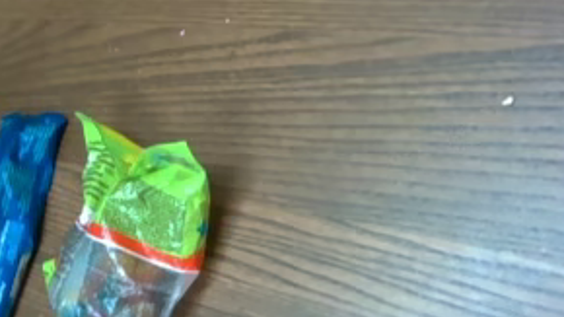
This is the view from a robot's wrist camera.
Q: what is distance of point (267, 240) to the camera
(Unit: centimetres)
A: 41.4 cm
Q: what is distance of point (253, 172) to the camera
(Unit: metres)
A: 0.427 m
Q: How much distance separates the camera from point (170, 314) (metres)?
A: 0.403 m
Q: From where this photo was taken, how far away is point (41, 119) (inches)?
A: 19.0 in
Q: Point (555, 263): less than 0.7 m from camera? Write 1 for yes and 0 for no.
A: 1
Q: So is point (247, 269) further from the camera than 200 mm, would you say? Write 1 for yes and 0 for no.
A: 1
